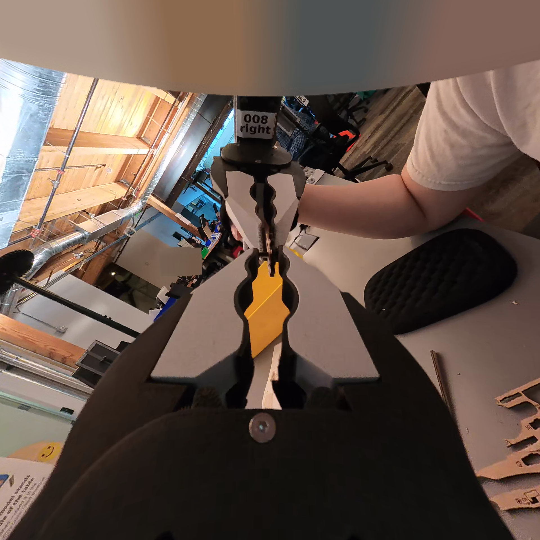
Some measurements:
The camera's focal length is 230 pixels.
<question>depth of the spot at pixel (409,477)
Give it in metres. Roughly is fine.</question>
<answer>0.04 m</answer>
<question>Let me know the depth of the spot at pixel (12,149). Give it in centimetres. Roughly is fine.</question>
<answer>185 cm</answer>
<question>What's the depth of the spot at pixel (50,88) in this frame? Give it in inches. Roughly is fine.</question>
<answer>71 in</answer>
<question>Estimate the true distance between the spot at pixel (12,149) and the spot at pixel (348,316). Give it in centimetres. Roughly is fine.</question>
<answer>295 cm</answer>
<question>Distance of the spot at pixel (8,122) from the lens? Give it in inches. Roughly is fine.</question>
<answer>68 in</answer>
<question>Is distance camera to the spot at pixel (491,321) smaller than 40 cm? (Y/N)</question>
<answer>Y</answer>
